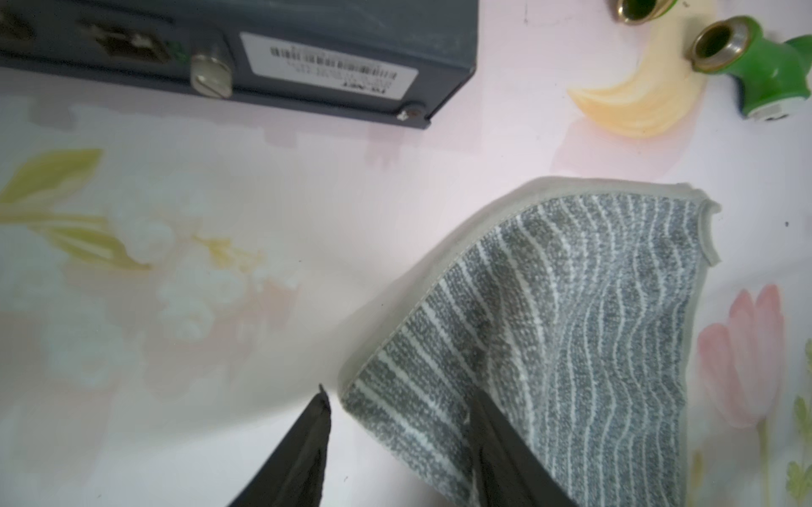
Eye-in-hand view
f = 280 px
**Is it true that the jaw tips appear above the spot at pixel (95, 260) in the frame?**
no

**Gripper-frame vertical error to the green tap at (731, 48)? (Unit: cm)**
up: 10.9 cm

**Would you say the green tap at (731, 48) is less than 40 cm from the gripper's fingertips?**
yes

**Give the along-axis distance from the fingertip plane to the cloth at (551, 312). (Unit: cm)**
4.2 cm

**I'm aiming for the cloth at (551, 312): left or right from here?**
right

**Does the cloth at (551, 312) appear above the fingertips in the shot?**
yes

